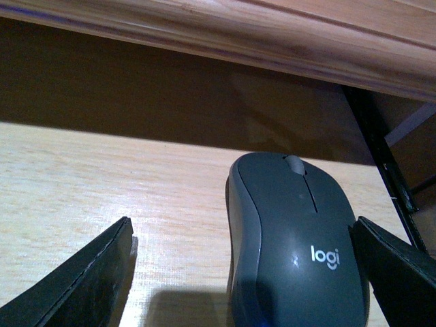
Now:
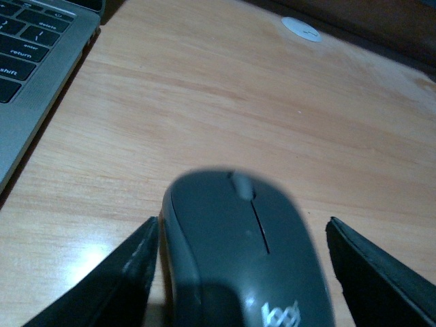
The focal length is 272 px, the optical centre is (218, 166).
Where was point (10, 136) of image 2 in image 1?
out of view
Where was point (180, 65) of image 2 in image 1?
out of view
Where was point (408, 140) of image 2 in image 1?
out of view
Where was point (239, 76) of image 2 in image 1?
out of view
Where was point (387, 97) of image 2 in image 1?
out of view
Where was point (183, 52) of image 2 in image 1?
out of view
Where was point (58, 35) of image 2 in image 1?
out of view
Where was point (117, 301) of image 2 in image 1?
on the gripper
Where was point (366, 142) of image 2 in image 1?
out of view
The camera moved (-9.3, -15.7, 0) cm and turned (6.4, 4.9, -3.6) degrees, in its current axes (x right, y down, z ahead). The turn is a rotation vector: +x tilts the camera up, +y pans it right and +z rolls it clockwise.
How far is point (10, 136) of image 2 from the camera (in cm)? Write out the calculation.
In image 1: out of view, so can't triangulate
Estimated depth ≈ 11.8 cm
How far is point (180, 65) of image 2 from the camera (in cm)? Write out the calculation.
In image 1: out of view, so can't triangulate
Estimated depth ≈ 23.1 cm
